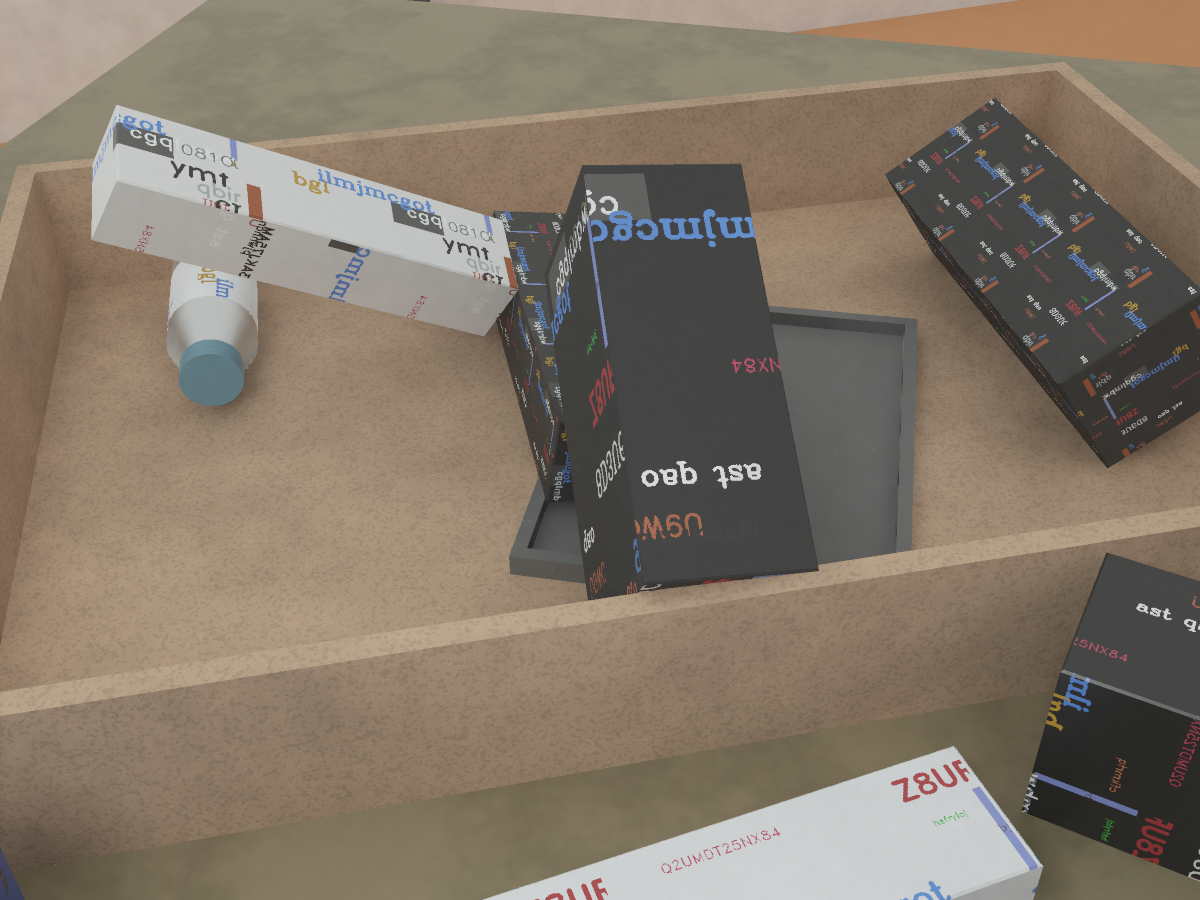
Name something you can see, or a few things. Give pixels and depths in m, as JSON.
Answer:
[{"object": "bottle", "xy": [211, 331], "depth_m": 0.655}]

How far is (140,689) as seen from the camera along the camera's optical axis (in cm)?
42.8

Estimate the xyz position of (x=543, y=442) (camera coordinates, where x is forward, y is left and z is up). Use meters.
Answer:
(0.599, 0.025, 0.003)

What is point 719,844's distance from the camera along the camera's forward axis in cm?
42.0

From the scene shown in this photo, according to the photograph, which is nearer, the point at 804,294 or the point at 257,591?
the point at 257,591

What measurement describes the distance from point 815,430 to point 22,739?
370mm

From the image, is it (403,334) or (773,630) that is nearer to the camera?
(773,630)

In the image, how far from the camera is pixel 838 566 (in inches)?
18.42

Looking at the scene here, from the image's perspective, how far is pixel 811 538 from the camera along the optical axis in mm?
468

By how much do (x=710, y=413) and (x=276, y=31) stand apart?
29.14 inches

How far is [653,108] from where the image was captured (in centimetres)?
77.0

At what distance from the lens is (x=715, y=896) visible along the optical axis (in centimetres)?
40.5

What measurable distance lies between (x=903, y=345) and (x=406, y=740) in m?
0.35

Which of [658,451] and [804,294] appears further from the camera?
[804,294]

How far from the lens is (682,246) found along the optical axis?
19.63 inches

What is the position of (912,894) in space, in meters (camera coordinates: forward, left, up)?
(0.405, -0.093, -0.132)

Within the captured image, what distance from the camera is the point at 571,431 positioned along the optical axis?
21.57 inches

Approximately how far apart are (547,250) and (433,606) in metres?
0.22
